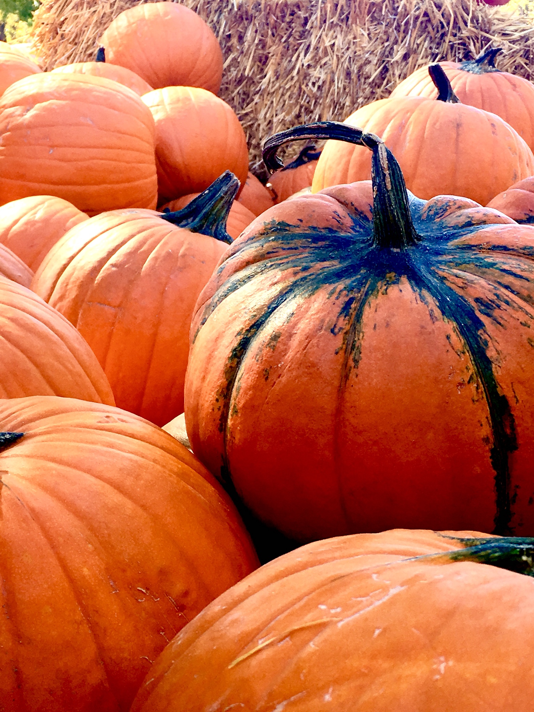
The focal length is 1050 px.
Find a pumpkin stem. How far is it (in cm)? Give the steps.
Pixel: (381, 176)
Opposite edges: (295, 127), (419, 238)
Apparent size = √((419 − 295)² + (238 − 127)²) = 166 px
Actual size ≈ 13.6 cm
Distance = focal length × actual size / apparent size = 1050 × 13.6 / 166 = 86.0 cm
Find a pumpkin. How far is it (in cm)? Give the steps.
Pixel: (139, 293)
Opposite edges: (117, 404), (222, 176)
Apparent size = √((222 − 117)² + (404 − 176)²) = 251 px
Actual size ≈ 28.6 cm
Distance = focal length × actual size / apparent size = 1050 × 28.6 / 251 = 119.6 cm
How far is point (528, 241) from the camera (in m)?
0.846
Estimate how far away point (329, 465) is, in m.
0.809
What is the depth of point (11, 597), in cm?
71.0
